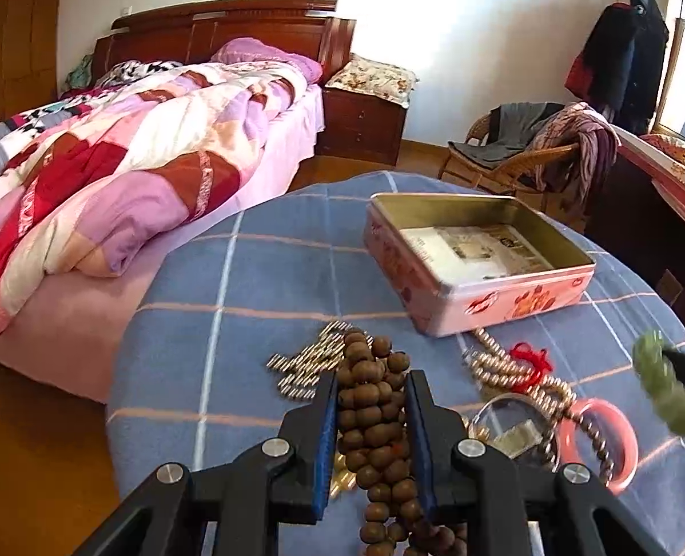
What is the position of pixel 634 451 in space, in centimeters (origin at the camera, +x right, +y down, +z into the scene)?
(21.2, 12.7, 16.7)

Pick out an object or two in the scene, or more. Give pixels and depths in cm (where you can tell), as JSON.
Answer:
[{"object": "blue checked cloth", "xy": [252, 296], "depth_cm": 26.4}, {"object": "silver bead strand", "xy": [309, 359]}, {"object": "watch", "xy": [515, 439], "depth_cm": 17.6}, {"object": "patchwork quilt", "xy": [109, 165], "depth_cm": 62.5}, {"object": "red tassel", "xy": [536, 362], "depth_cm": 22.4}, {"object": "pink bangle", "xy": [604, 416]}]

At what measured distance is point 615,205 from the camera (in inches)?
50.04

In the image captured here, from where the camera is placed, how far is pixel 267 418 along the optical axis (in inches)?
7.45

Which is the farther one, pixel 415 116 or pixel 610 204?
pixel 415 116

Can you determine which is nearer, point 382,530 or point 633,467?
point 382,530

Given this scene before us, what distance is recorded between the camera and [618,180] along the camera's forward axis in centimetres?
123.3

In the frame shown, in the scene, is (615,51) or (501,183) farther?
(615,51)

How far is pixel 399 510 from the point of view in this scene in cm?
8.8

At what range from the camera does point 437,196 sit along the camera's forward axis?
35.6cm

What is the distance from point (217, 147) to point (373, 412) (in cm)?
71.9

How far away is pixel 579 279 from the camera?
278mm

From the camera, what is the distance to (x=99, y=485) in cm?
54.9

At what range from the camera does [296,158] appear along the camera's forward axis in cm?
150.0

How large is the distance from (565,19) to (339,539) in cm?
304.9

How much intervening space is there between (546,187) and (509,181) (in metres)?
0.18

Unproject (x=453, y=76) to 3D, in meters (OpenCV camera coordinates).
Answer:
(0.757, -1.445, 2.124)

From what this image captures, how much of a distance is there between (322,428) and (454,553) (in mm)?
60
